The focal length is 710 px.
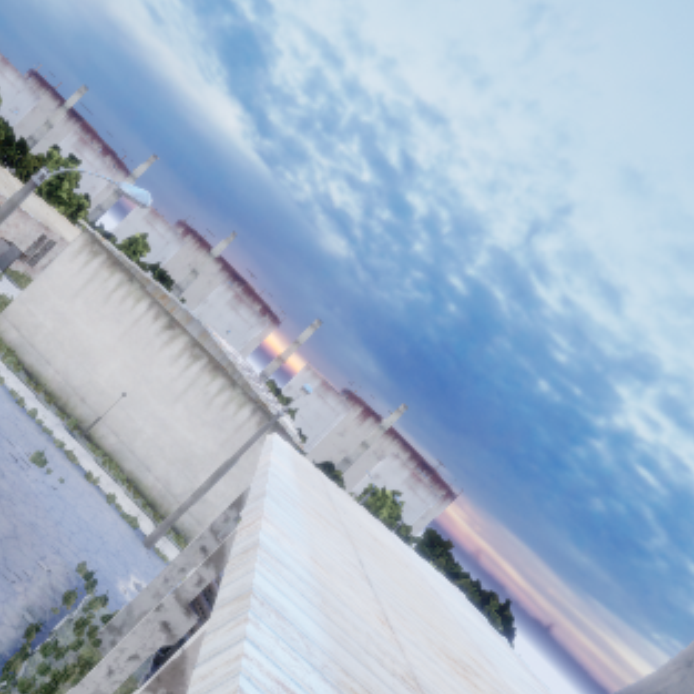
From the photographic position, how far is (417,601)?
1074 centimetres

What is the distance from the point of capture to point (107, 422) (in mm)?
36615

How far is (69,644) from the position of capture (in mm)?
18978

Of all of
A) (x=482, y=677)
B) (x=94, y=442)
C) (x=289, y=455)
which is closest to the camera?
(x=482, y=677)

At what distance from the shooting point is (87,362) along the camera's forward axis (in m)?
36.7

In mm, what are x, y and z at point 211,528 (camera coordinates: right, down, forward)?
(-4148, 5434, 20772)

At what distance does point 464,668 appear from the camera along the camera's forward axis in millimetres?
8420

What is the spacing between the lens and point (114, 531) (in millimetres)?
29165

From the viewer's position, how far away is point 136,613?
66.9ft

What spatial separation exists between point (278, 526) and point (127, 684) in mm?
16473

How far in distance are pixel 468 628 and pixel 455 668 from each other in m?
5.61

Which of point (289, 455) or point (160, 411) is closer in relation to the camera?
point (289, 455)

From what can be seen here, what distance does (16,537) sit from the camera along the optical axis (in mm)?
21144

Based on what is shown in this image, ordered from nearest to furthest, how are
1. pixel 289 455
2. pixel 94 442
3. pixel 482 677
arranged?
pixel 482 677
pixel 289 455
pixel 94 442

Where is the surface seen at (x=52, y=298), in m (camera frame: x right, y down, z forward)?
(-16.30, -2.66, 36.73)

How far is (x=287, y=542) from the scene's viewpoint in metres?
6.73

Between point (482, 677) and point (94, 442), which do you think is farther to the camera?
point (94, 442)

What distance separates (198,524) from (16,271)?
32365 mm

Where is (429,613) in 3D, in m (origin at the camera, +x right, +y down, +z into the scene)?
(1.07, 3.83, 10.57)

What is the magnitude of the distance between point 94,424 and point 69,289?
7.59 m

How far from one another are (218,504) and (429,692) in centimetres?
3259

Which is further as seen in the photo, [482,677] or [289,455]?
[289,455]

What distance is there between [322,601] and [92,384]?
3393 centimetres
